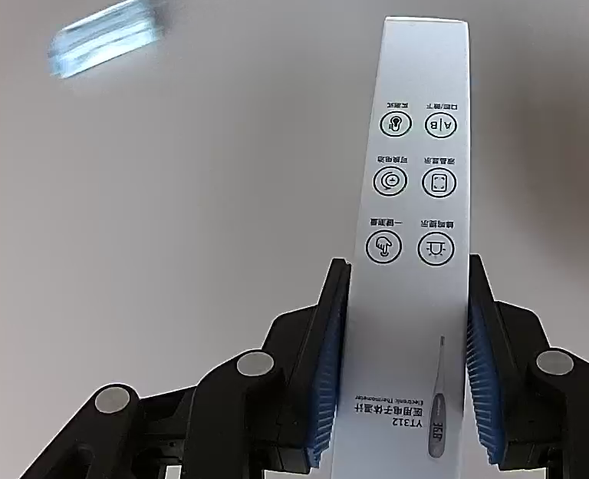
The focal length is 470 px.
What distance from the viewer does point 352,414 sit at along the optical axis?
0.310 ft

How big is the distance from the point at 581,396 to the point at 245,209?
0.635 ft

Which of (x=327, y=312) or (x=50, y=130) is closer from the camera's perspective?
(x=327, y=312)

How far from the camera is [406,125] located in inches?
4.61

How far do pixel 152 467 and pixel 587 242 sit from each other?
216 mm

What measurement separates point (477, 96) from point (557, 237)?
0.334ft

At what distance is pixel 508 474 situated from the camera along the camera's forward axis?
6.41 inches

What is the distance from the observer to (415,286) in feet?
0.328

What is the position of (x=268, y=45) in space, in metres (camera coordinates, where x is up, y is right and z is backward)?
(0.128, -0.022, -0.300)

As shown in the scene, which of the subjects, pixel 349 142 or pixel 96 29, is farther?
pixel 96 29

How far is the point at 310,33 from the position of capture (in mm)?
302

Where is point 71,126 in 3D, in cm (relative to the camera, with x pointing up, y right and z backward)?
(6.8, -15.3, -28.9)

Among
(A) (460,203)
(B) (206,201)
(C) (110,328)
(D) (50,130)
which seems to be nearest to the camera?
(A) (460,203)

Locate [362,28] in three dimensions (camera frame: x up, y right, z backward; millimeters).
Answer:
(142, 42, -298)

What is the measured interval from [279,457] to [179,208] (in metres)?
0.189

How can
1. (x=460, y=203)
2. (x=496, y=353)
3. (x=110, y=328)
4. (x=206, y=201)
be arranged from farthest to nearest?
1. (x=206, y=201)
2. (x=110, y=328)
3. (x=460, y=203)
4. (x=496, y=353)

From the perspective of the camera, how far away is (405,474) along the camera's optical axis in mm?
87

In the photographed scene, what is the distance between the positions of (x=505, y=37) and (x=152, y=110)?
24.2 centimetres

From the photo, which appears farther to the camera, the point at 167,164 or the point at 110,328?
the point at 167,164

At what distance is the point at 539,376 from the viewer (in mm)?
72

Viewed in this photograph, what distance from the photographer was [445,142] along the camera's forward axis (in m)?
0.113

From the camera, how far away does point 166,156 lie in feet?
0.865

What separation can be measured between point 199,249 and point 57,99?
0.581 feet
